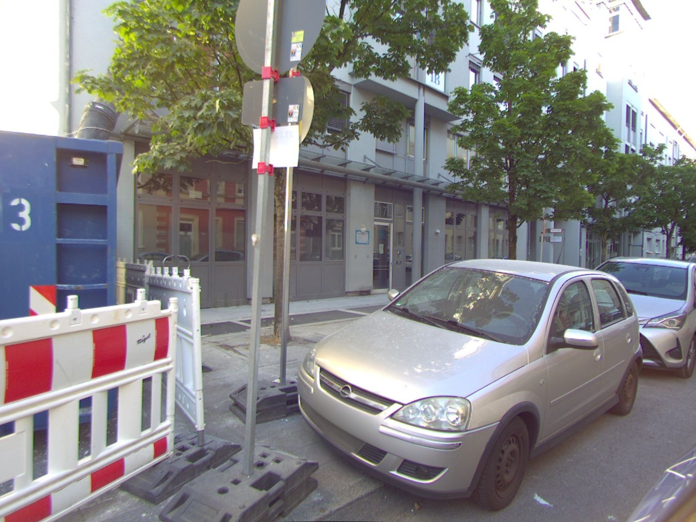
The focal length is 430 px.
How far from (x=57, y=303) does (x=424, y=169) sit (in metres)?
14.1

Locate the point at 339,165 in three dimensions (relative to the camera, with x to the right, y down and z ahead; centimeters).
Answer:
(-22, -234, 1100)

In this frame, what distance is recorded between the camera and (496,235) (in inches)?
773

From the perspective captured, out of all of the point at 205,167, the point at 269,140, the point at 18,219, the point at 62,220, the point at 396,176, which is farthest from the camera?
the point at 396,176

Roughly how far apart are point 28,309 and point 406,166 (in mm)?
13475

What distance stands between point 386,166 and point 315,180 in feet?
10.4

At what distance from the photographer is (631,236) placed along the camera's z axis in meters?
32.0

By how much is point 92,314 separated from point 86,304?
4.0 inches

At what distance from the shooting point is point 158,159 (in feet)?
17.0

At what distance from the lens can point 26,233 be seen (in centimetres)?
276

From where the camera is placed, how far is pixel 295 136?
2.33 m

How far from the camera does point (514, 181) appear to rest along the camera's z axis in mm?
11070

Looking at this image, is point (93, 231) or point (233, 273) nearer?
point (93, 231)

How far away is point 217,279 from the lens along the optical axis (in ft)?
33.2

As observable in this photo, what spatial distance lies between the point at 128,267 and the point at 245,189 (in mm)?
3719

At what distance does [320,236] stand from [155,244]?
461 centimetres

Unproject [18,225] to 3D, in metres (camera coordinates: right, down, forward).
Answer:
(-2.13, -0.22, 2.72)

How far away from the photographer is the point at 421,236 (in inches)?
668

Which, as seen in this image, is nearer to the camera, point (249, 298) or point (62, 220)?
point (62, 220)

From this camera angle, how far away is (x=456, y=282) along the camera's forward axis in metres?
3.83

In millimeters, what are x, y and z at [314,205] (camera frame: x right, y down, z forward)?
(-1125, -1765, 14266)

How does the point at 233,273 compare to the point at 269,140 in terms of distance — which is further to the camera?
the point at 233,273

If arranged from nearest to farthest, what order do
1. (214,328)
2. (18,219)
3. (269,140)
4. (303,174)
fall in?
(269,140) < (18,219) < (214,328) < (303,174)
